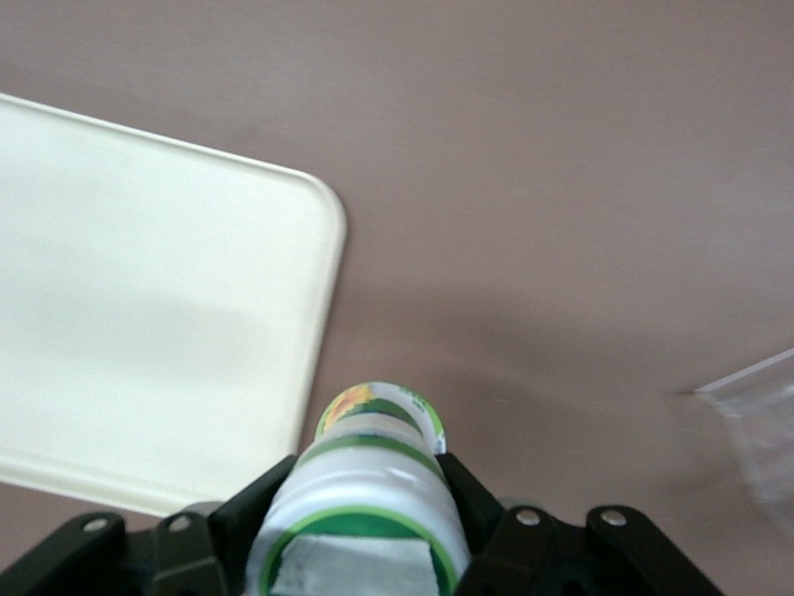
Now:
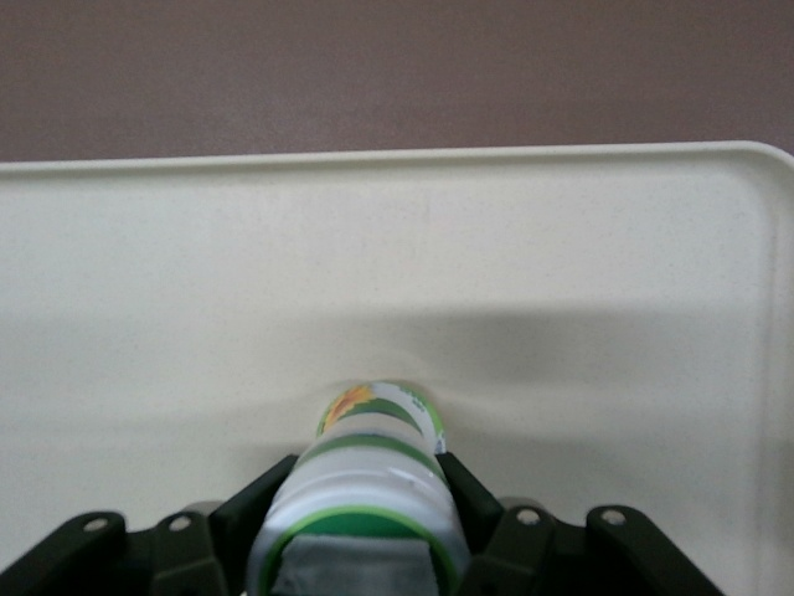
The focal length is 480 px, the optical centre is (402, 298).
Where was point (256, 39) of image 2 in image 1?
[41, 23]
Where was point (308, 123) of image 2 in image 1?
[67, 88]
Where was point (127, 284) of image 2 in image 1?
out of view
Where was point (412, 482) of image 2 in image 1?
moved
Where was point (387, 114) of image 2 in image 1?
[117, 97]
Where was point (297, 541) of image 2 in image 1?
moved
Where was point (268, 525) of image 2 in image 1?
on the gripper
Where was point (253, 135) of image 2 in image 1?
[31, 85]
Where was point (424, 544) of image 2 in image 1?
moved
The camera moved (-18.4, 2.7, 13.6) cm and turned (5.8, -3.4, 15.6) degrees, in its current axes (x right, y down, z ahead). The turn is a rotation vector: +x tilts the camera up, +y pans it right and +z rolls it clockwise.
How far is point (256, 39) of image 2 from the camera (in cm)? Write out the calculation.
In image 1: (41, 23)
Lens distortion: small
Corrected for the turn = (41, 23) rotated by (-5.8, 3.4, -15.6) degrees = (48, 186)
Parallax in x = 48 - 256 = -208 px
Pixels from centre = 48 - 402 = -354 px
Depth = (focal length × move right - pixels from centre × move ahead) / parallax = (480 × (-18.4) - (-354) × 13.6) / (-208) = (-8832 - (-4814.4)) / (-208) = -4017.6 / (-208) = 19.3 cm
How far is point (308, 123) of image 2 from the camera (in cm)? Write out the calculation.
In image 1: (67, 88)
Lens distortion: small
Corrected for the turn = (67, 88) rotated by (-5.8, 3.4, -15.6) degrees = (82, 236)
Parallax in x = 82 - 308 = -226 px
Pixels from centre = 82 - 402 = -320 px
Depth = (focal length × move right - pixels from centre × move ahead) / parallax = (480 × (-18.4) - (-320) × 13.6) / (-226) = (-8832 - (-4352)) / (-226) = -4480 / (-226) = 19.8 cm
